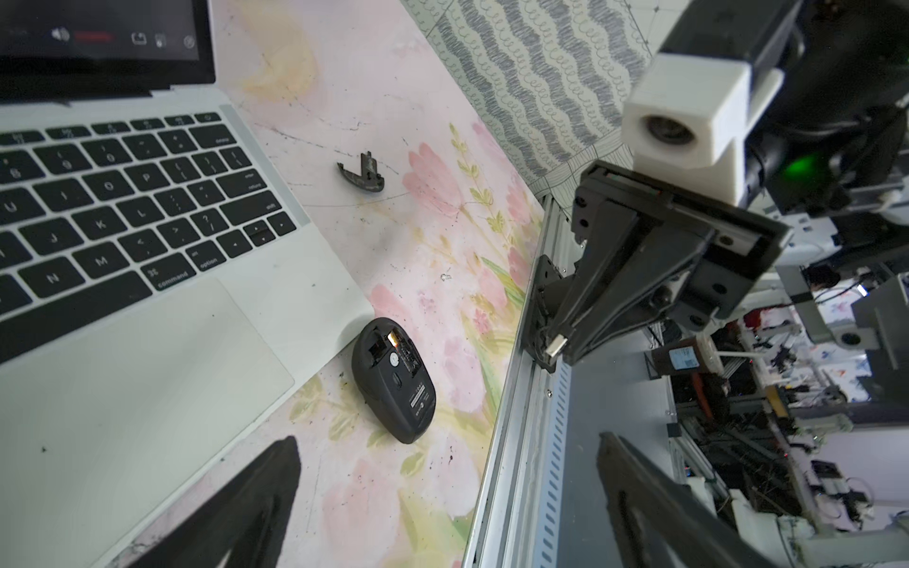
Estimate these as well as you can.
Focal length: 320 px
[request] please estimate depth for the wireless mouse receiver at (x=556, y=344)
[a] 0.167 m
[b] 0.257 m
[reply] a
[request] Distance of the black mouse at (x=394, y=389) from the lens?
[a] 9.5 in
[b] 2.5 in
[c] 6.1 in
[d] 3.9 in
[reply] a
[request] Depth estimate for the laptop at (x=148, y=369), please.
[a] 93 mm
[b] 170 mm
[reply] b
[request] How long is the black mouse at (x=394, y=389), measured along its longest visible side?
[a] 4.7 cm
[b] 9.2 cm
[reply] b
